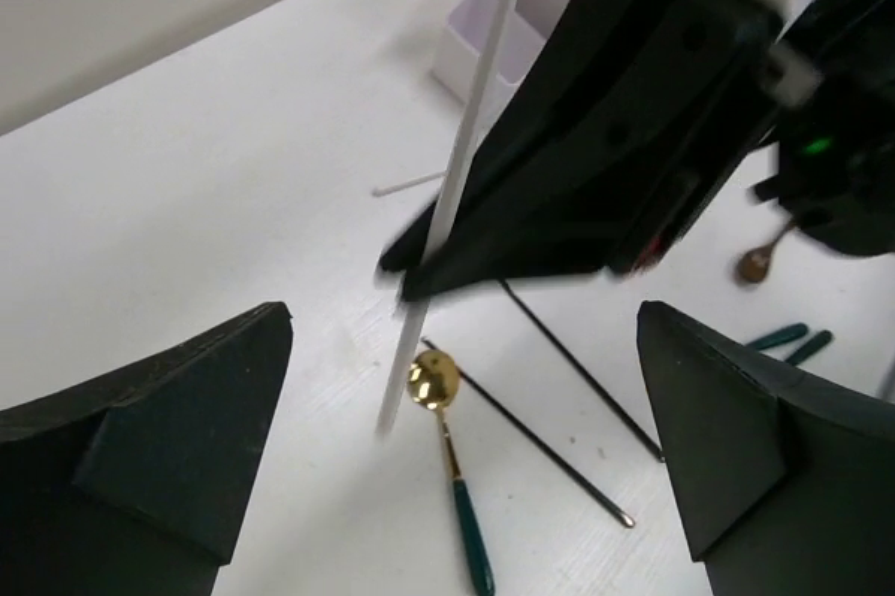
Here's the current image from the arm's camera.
So, are my fingers currently left of the green-handled spoon at pixel [434, 375]?
Answer:
Nope.
Please indicate whether the gripper jaws are to the right or left of the chopstick at pixel [546, 450] in the image.
Answer:
Left.
I need the image direction: is the green handle at pixel [480, 566] up or down from the chopstick at pixel [546, 450] in this shot?
Answer:
Down.
